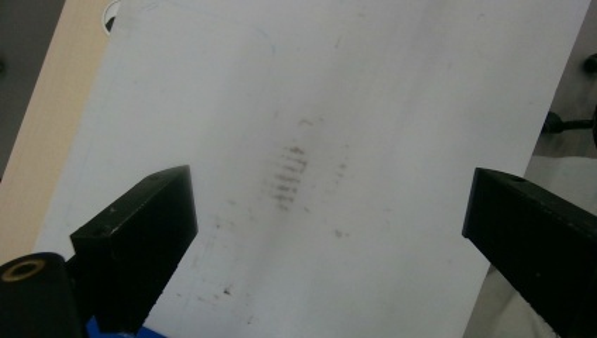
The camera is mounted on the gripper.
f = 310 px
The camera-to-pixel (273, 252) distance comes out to 34.6 cm.
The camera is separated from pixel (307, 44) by 34.8 cm.
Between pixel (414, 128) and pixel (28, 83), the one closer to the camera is pixel (414, 128).
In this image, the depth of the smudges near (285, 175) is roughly 34.7 cm.
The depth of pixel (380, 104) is 33.9 cm.
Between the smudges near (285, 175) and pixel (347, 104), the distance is 10.5 cm.
